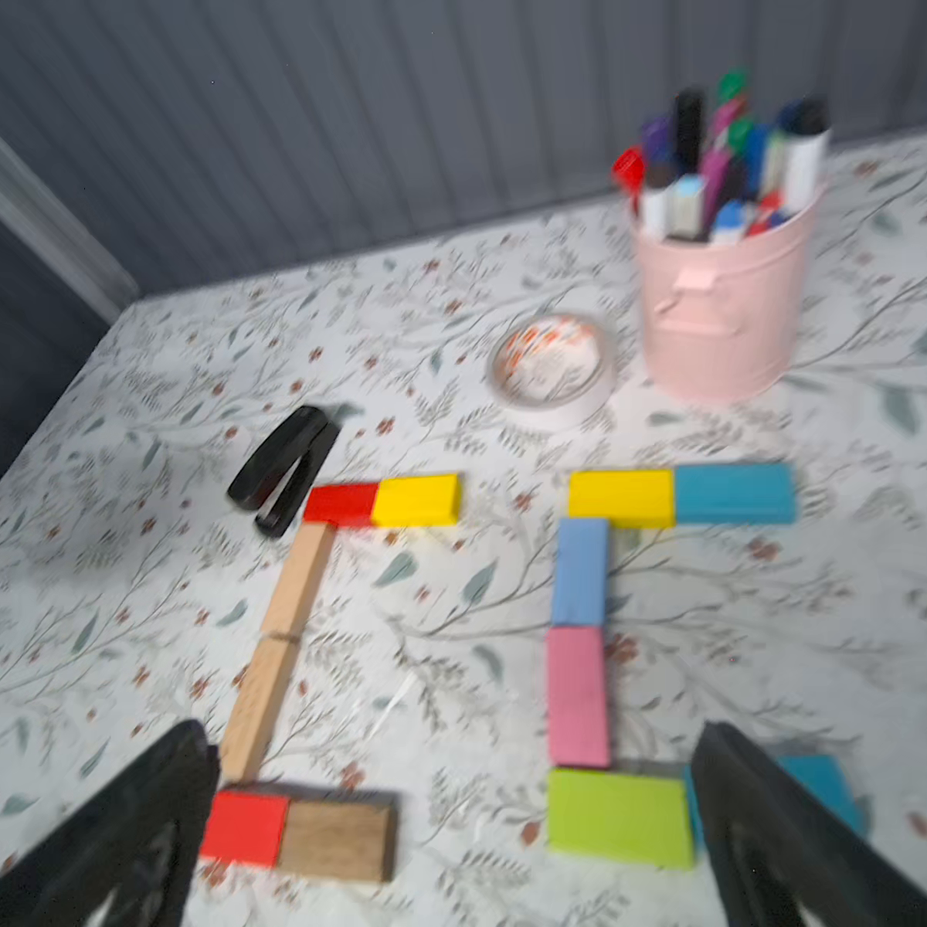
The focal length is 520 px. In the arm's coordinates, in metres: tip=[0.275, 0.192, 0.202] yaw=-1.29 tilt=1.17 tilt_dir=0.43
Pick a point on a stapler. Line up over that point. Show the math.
Stapler: pixel (286, 469)
Spot straight below the gripper: (598, 844)
Error right in the picture ≈ -0.198 m
Error up in the picture ≈ 0.225 m
Picture right, in the arm's axes = (cos(yaw), sin(yaw)) = (cos(-1.29), sin(-1.29)) = (0.277, -0.961)
Picture up, in the arm's axes = (-sin(yaw), cos(yaw)) = (0.961, 0.277)
Move = error right × picture right + error up × picture up = -0.198 × (0.277, -0.961) + 0.225 × (0.961, 0.277) = (0.161, 0.253) m
Goal = tip + move = (0.275, 0.192) + (0.161, 0.253) = (0.436, 0.445) m
Distance to move = √(0.161² + 0.253²) = 0.300 m
Lined up before the move (within 0.02 m)? 0.300 ≥ 0.02, so no
